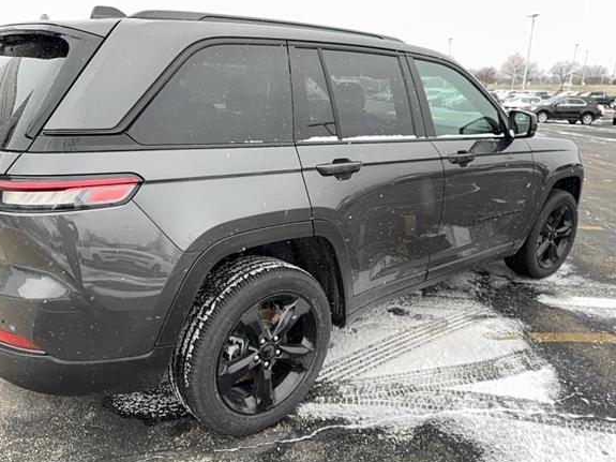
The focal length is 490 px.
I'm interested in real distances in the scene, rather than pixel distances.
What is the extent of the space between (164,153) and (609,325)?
3.19 m

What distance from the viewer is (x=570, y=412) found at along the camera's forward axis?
8.01 feet

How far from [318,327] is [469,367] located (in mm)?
1042

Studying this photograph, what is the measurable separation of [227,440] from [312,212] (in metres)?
1.08

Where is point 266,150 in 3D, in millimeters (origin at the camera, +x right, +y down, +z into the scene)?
(-176, -339, 2080)

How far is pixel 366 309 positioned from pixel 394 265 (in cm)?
29

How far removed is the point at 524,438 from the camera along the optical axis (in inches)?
88.6

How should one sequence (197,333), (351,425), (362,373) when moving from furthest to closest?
(362,373) → (351,425) → (197,333)

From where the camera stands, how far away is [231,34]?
205 centimetres

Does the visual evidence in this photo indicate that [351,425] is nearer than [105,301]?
No

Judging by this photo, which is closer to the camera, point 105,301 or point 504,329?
point 105,301

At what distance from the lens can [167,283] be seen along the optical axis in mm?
1798

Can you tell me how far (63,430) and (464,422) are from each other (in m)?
1.84

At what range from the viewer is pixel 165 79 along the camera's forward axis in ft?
6.03

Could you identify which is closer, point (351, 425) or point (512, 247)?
point (351, 425)

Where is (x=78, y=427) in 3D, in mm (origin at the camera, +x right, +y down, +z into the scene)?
(-1040, 889, 2244)

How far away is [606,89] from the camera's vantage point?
7078 centimetres

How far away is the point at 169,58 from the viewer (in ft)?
6.08

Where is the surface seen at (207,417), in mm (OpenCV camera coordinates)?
(-415, 768, 2038)

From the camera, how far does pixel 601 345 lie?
10.2 ft

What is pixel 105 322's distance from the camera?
1734 millimetres

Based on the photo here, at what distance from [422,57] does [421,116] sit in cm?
40

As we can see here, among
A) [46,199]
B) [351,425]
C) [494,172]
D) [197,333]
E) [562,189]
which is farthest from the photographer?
[562,189]
